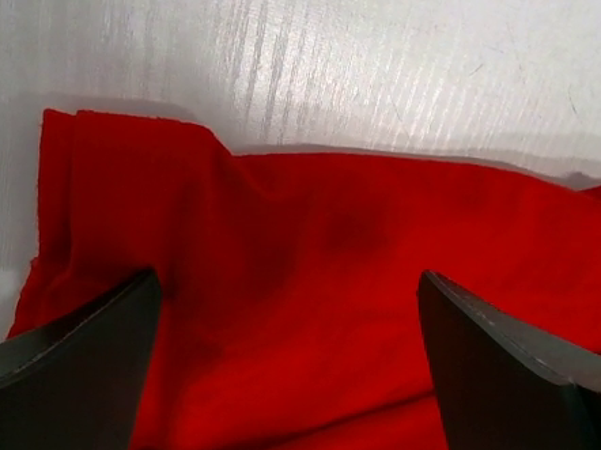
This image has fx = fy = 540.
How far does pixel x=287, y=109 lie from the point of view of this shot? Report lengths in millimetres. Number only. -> 152
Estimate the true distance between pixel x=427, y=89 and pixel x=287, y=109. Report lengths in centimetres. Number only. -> 4.7
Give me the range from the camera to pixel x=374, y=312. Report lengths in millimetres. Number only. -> 183
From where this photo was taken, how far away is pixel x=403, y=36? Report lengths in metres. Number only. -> 0.157
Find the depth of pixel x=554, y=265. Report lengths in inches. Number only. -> 8.2
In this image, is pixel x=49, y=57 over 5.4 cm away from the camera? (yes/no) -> yes
